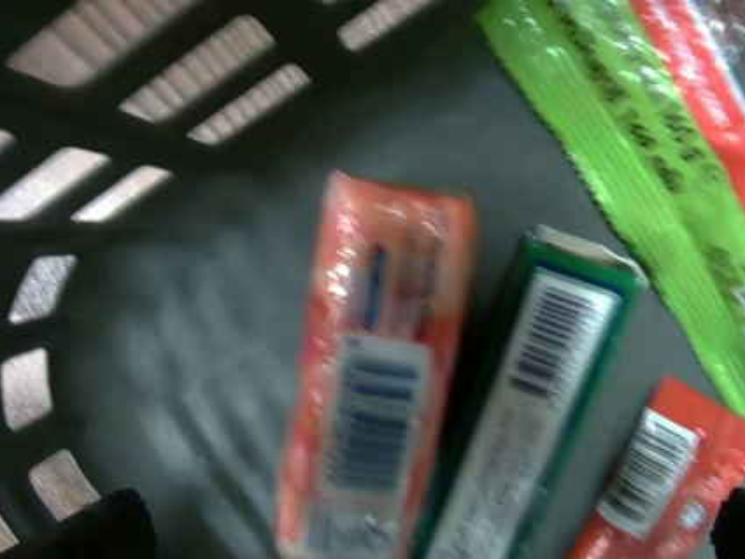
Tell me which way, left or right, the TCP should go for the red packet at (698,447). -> It's right for the red packet at (698,447).
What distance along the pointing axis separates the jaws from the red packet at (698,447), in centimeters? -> Estimated 5.0 cm.
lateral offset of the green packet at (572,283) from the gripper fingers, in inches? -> Around 1.1 in to the right.
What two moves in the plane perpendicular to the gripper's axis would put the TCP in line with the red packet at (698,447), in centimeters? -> Go 7.1 cm to the right and 2.6 cm down.
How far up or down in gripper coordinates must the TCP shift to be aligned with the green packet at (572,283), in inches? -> It's 1.1 in up in the gripper's frame.
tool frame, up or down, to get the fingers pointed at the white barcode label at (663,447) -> You'd move down.
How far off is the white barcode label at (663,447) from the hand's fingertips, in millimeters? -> It's 85 mm.
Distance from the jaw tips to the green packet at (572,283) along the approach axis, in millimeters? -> The green packet at (572,283): 38 mm.
